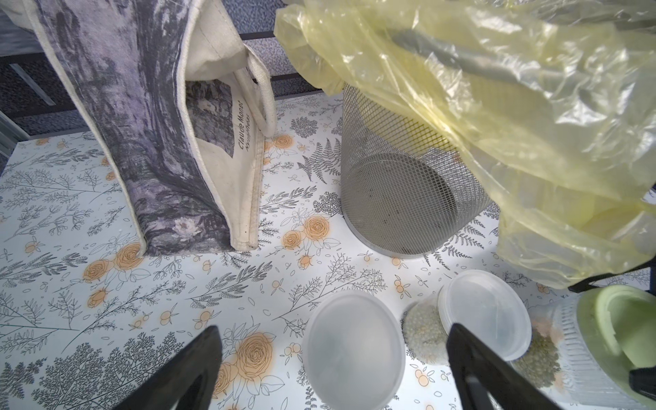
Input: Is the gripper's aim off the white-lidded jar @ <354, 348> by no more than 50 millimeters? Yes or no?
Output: yes
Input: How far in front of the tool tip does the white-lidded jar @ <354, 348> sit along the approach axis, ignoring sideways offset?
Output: 0.014 meters
